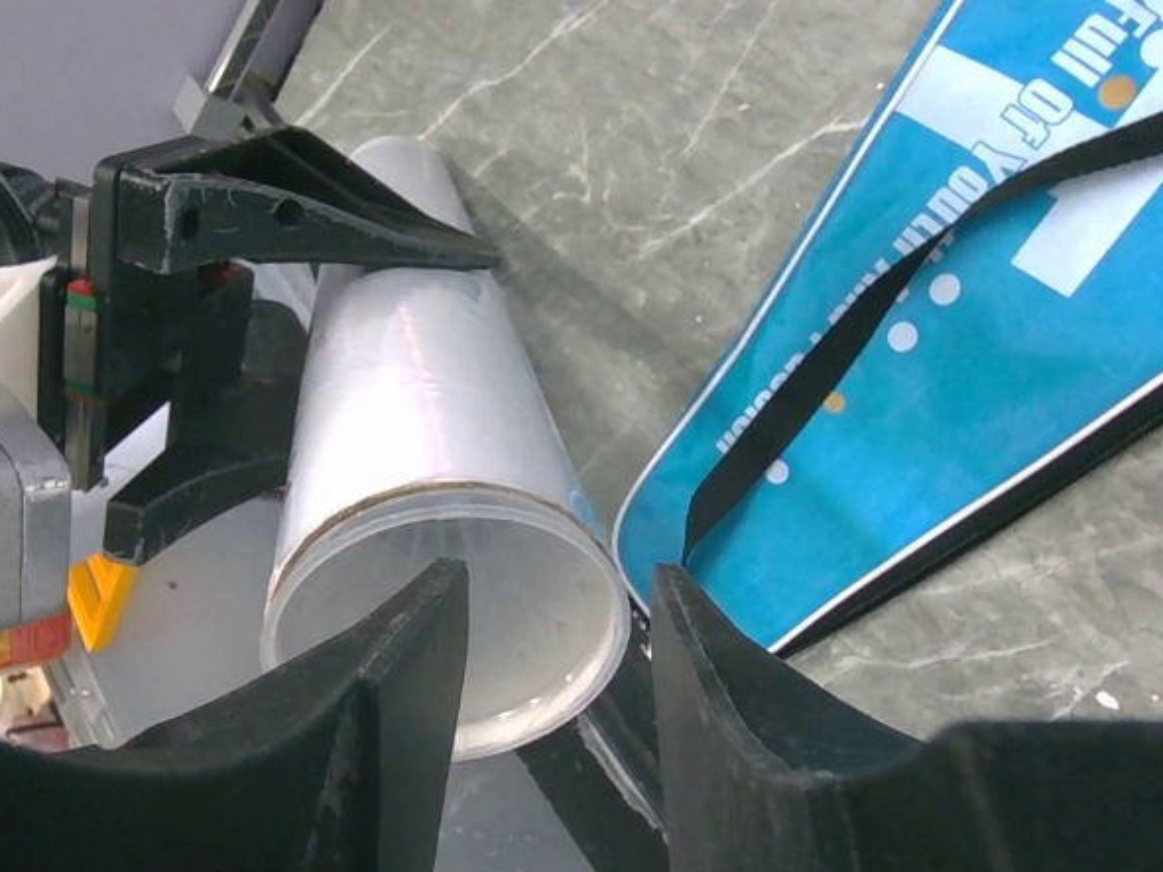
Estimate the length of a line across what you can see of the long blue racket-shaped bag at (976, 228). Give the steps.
Actual span ~ 16.4 cm
Edges: (889, 91), (1117, 448)
Span in pixels = sqrt((1117 - 889)**2 + (448 - 91)**2) = 424 px
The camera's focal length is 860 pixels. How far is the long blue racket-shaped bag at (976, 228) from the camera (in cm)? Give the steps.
Distance = focal length * actual span / span in pixels = 860 * 16.4 / 424 = 33.3 cm
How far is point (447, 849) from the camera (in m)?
0.520
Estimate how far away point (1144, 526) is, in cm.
31.4
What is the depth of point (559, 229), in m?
0.458
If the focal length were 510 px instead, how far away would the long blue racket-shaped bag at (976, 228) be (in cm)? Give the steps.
Distance = focal length * actual span / span in pixels = 510 * 16.4 / 424 = 19.7 cm
